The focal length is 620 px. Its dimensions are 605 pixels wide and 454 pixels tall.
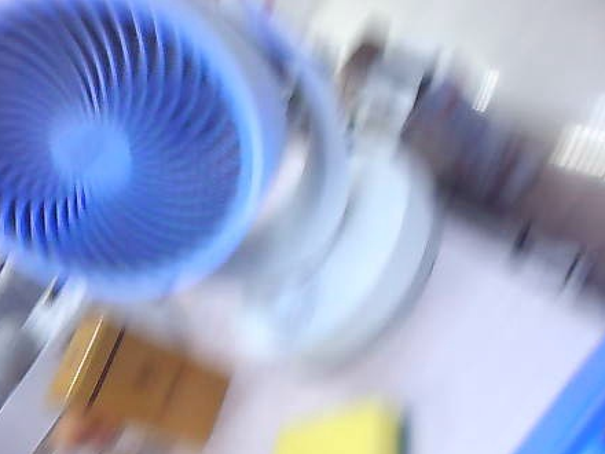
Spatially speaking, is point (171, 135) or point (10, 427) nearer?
point (171, 135)

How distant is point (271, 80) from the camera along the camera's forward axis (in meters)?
0.420

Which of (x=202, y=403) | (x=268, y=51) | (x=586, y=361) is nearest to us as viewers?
(x=586, y=361)

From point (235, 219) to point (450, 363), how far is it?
17.1 cm

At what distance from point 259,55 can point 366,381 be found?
24.3 centimetres

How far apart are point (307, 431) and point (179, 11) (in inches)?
11.08

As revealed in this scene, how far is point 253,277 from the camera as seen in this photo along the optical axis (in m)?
0.517

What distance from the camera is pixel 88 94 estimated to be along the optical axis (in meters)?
0.370

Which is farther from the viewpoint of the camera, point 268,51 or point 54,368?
point 54,368

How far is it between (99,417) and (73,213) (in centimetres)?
21.1

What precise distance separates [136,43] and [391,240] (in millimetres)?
210

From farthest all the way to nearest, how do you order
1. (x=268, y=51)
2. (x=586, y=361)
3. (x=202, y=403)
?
(x=202, y=403) → (x=268, y=51) → (x=586, y=361)

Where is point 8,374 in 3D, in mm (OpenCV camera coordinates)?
(-298, 151, 659)

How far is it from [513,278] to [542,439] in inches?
4.18

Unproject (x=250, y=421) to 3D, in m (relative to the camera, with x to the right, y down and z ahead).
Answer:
(-0.045, 0.171, 0.546)

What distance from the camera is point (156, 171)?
38.8cm

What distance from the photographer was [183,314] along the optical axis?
0.756m

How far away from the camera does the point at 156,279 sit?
0.412 metres

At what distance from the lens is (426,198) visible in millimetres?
491

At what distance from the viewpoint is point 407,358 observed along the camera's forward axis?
1.449 ft

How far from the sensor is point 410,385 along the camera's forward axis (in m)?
0.426

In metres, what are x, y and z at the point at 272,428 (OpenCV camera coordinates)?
(-0.025, 0.168, 0.517)

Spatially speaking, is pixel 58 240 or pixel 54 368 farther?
pixel 54 368
